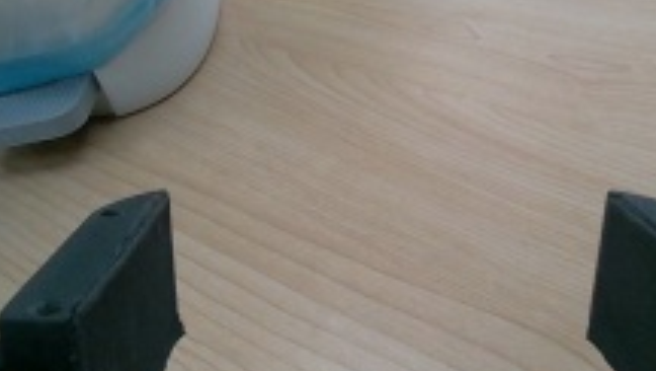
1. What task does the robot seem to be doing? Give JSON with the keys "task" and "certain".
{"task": "possibly approaching the white object with the pedal-like tab; nothing is being held", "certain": false}
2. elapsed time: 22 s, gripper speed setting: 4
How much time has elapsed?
22 s
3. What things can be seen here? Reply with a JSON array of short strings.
["two dark gripper fingers", "light wood-grain surface", "white rounded object with a blue part and a grey pedal-like tab"]
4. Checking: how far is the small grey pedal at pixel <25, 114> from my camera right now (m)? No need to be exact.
0.30 metres
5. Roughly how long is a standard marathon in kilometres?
About 42 km
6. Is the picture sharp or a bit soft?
A bit soft and grainy
